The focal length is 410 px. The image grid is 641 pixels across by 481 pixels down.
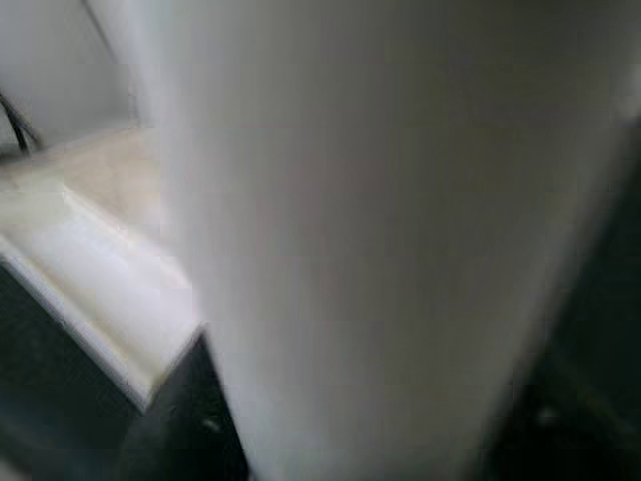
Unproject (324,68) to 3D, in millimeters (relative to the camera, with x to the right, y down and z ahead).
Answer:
(0, -17, 41)

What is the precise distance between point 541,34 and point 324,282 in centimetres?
3.4

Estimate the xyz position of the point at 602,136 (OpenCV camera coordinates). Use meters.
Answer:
(0.031, -0.011, 0.044)

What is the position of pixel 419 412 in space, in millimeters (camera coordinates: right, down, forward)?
(15, 26, 61)

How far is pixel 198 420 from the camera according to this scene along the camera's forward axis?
0.215 feet

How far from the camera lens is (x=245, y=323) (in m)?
0.06

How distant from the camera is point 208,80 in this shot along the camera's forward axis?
4.6 cm

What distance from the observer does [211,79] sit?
45 mm

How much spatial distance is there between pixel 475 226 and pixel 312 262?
0.02 m

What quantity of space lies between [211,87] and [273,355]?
0.04 metres

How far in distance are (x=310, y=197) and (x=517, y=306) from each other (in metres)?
0.03

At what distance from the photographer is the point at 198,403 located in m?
0.07

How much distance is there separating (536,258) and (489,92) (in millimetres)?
24

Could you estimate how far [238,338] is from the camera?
6.2 cm

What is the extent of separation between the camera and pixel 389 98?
0.04 meters

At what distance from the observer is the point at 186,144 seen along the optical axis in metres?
0.05

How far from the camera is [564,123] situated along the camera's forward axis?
0.137ft

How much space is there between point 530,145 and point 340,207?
0.02 meters
